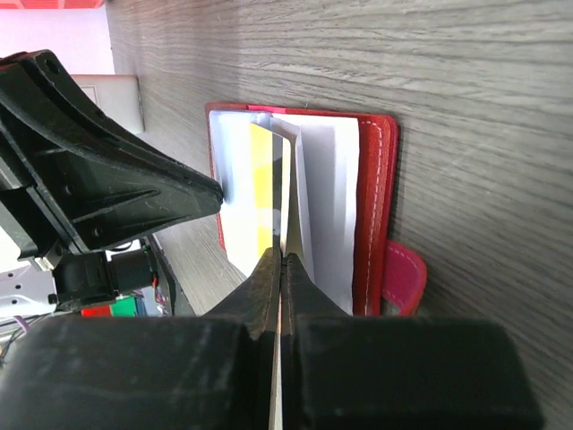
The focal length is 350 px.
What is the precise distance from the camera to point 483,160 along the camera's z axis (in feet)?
0.281

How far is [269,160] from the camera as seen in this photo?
155 mm

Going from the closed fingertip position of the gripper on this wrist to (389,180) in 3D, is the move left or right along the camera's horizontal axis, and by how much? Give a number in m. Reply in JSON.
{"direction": "right", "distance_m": 0.035}

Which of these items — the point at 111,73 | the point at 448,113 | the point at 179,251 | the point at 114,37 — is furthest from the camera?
the point at 111,73

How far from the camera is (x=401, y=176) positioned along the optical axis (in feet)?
0.356

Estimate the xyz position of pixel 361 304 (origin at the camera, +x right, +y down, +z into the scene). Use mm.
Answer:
(27, 33, 130)

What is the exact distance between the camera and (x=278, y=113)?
0.158 m

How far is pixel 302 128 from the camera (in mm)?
142

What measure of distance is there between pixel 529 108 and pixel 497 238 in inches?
1.22

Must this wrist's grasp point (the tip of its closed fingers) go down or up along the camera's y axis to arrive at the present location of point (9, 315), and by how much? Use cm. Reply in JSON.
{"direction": "down", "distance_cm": 10.9}

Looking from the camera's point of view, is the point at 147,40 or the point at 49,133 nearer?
the point at 49,133

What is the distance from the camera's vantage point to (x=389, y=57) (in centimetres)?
10.4

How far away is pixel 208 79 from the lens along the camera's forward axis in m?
0.236

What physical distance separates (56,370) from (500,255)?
0.092m

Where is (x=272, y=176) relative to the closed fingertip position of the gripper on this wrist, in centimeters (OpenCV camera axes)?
(-0.4, -3.5, 0.3)

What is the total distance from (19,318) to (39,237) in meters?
0.368

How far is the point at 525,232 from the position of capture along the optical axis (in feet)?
0.263

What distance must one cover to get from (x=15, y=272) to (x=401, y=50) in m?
0.520

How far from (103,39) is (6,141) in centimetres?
59.7

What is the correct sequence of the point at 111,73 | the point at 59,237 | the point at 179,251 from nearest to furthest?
the point at 59,237
the point at 179,251
the point at 111,73

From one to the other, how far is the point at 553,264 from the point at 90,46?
0.765m

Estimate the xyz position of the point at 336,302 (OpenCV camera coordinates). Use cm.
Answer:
(1.9, 3.5, 14.1)

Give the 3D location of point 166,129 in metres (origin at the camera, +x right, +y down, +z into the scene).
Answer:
(-0.126, -0.088, 0.363)

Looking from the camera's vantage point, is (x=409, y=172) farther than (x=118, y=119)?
No

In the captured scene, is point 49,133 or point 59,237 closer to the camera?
point 49,133

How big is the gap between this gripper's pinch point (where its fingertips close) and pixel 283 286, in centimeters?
4.4

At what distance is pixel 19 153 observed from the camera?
0.157m
